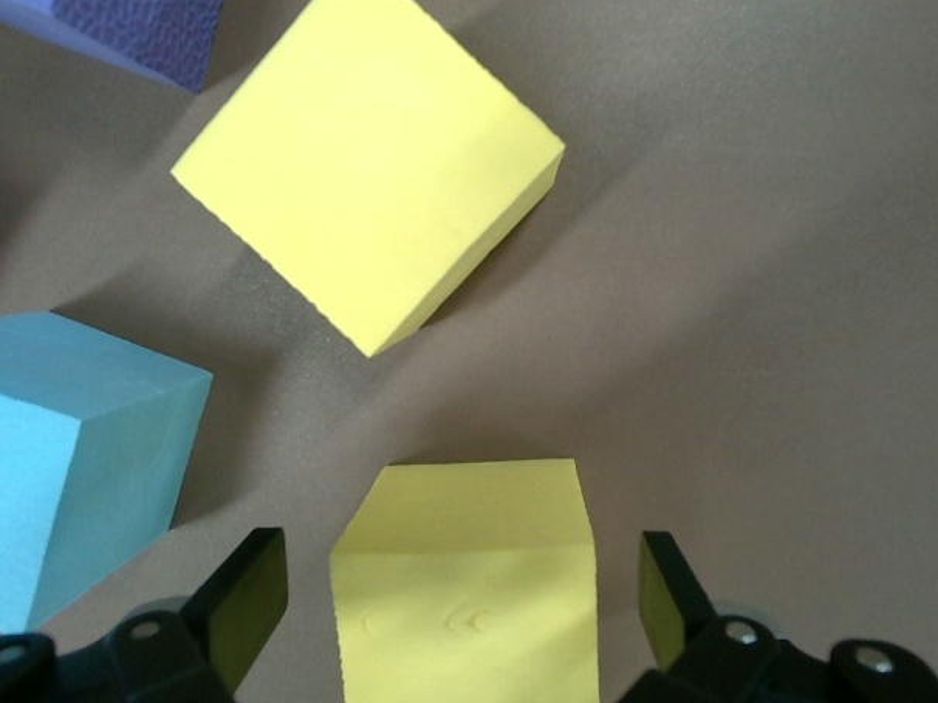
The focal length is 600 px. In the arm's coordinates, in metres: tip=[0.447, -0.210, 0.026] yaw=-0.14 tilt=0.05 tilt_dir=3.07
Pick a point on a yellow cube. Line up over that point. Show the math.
Yellow cube: at (465, 579)
Going straight down, the gripper lands at: (462, 564)
Offset right in the image ≈ 0.005 m
Offset up in the image ≈ 0.011 m, after correcting for the viewing angle (in raw pixels, the point is below the landing spot)
Image right, in the arm's axes = (cos(yaw), sin(yaw)) = (cos(-0.14), sin(-0.14)) = (0.990, -0.140)
Image up, in the arm's axes = (-sin(yaw), cos(yaw)) = (0.140, 0.990)
Move = offset right · image right + offset up · image up = 0.005 · (0.990, -0.140) + 0.011 · (0.140, 0.990) = (0.006, 0.010) m
Target = tip + move = (0.447, -0.210) + (0.006, 0.010) = (0.453, -0.200) m
Distance to move = √(0.006² + 0.010²) = 0.012 m
Already lined up (within 0.02 m)? 0.012 < 0.02, so yes
